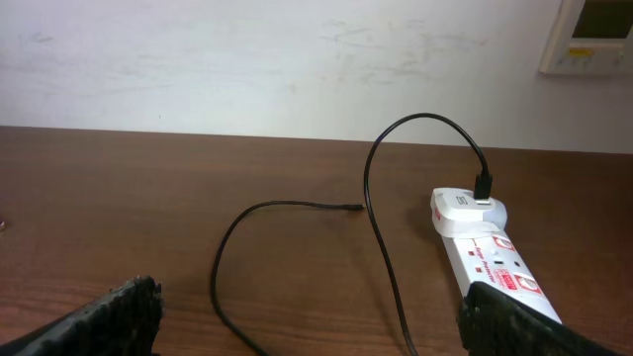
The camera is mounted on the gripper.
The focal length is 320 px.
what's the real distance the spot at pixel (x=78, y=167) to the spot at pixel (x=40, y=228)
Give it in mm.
Around 162 millimetres.

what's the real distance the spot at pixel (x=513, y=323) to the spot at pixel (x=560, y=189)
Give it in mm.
Around 517 millimetres.

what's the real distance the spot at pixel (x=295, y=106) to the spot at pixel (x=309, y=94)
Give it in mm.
Around 35 millimetres.

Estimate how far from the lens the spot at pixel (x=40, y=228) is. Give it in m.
Around 0.380 metres.

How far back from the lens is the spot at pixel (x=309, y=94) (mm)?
Around 582 millimetres.

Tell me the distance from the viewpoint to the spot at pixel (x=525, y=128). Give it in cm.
Around 57.9 centimetres.

